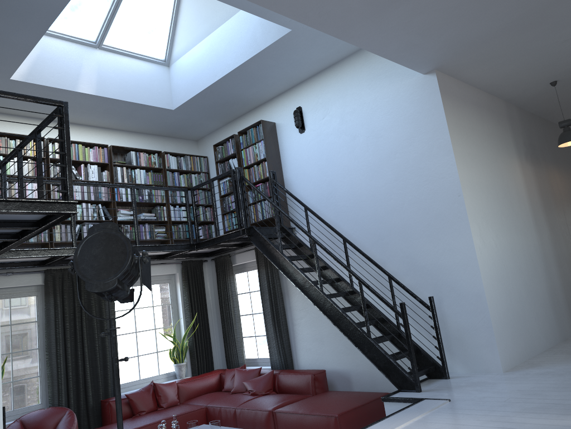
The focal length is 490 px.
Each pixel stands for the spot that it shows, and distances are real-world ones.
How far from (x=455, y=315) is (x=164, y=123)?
203 inches

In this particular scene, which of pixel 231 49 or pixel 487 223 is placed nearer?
pixel 487 223

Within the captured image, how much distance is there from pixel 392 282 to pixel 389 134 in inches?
70.4

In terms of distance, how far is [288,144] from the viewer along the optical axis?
23.7 ft

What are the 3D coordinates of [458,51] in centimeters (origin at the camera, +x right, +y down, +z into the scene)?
(183, -152, 524)

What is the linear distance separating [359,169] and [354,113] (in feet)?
2.43

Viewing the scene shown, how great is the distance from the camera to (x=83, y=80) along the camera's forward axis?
6.48 metres

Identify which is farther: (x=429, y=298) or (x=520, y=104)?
(x=520, y=104)

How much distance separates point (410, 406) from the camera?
4.13 metres

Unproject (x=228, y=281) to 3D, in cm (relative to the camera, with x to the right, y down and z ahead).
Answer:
(-90, 139, 789)

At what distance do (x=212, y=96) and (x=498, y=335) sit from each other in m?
4.78

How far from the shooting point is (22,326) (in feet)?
20.8

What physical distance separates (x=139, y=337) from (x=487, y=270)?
16.4 ft

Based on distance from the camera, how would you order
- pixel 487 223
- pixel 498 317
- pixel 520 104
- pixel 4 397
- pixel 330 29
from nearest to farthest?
pixel 330 29, pixel 498 317, pixel 487 223, pixel 4 397, pixel 520 104

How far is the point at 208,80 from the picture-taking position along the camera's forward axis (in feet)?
22.2

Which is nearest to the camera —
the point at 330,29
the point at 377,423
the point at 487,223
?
the point at 377,423

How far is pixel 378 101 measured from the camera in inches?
242

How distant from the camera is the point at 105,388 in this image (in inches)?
260

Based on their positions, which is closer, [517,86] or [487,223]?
[487,223]

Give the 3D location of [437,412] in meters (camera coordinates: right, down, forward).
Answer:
(1.19, 1.70, 3.87)

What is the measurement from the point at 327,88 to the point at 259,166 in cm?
150

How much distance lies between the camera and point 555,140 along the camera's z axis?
8358 mm

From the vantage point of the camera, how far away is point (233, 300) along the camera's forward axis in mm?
7835
